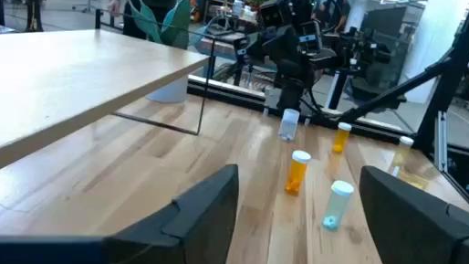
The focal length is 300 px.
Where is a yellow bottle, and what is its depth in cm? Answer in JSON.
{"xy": [301, 157], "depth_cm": 43.2}
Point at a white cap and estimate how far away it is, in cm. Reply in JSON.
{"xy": [342, 188], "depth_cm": 36.9}
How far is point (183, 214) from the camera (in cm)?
6.8
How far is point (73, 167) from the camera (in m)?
0.379
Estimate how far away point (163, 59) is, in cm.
40.0
